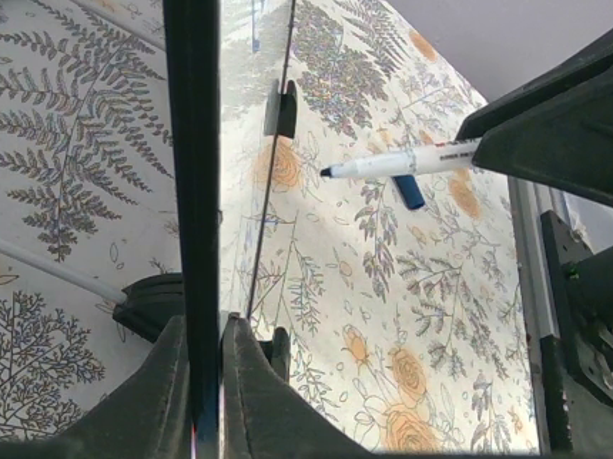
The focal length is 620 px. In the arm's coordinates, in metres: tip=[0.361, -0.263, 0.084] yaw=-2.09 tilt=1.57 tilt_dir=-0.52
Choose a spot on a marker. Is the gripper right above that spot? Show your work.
Marker: at (448, 156)
Spot straight below the gripper: (75, 437)
Error right in the picture ~ 0.081 m
Error up in the picture ~ 0.084 m
Picture right, in the arm's axes = (cos(yaw), sin(yaw)) = (cos(-2.09), sin(-2.09)) = (-0.496, -0.868)
Picture up, in the arm's axes = (-sin(yaw), cos(yaw)) = (0.868, -0.496)
Move = error right * picture right + error up * picture up = 0.081 * (-0.496, -0.868) + 0.084 * (0.868, -0.496) = (0.033, -0.112) m
Target = tip + move = (0.361, -0.263) + (0.033, -0.112) = (0.394, -0.375) m
Distance to move = sqrt(0.033**2 + (-0.112)**2) = 0.117 m
Lined up (within 0.02 m)? 0.117 >= 0.02, so no
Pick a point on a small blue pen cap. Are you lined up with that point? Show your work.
Small blue pen cap: at (414, 201)
Spot straight below the gripper: (75, 437)
Error right in the picture ~ 0.218 m
Error up in the picture ~ 0.221 m
Picture right, in the arm's axes = (cos(yaw), sin(yaw)) = (cos(-2.09), sin(-2.09)) = (-0.496, -0.868)
Picture up, in the arm's axes = (-sin(yaw), cos(yaw)) = (0.868, -0.496)
Move = error right * picture right + error up * picture up = 0.218 * (-0.496, -0.868) + 0.221 * (0.868, -0.496) = (0.084, -0.299) m
Target = tip + move = (0.361, -0.263) + (0.084, -0.299) = (0.445, -0.562) m
Distance to move = sqrt(0.084**2 + (-0.299)**2) = 0.311 m
Lined up (within 0.02 m)? 0.311 >= 0.02, so no
